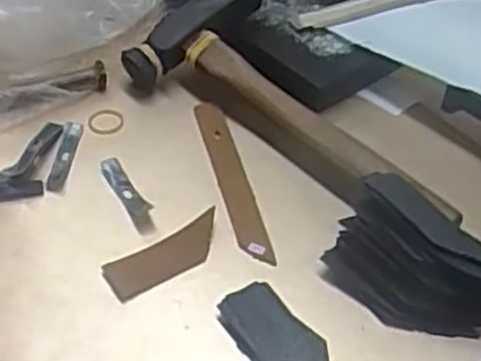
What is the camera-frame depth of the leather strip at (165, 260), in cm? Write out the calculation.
Edges: (102, 277), (214, 216)
Actual size across the view ≈ 6.4 cm
Size in pixels = √((214 − 102)² + (277 − 216)²) = 128 px
Focal length ≈ 770 px
Distance = focal length × actual size ÷ size in pixels = 770 × 6.4 ÷ 128 = 38.5 cm
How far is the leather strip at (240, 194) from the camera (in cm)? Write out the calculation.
Edges: (206, 103), (260, 260)
Actual size across the view ≈ 9.2 cm
Size in pixels = √((260 − 206)² + (260 − 103)²) = 166 px
Distance = focal length × actual size ÷ size in pixels = 770 × 9.2 ÷ 166 = 42.7 cm
